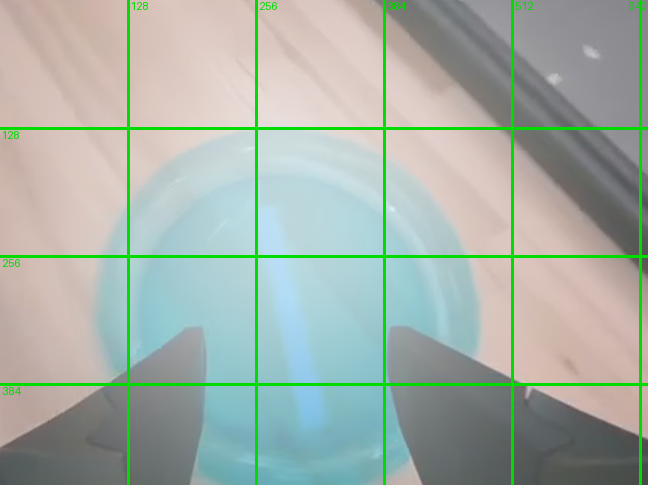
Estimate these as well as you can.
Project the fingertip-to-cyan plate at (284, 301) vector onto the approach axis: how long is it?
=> Projected onto the approach axis, the distance from the fingertips to the cyan plate at (284, 301) comes to 10.4 centimetres.
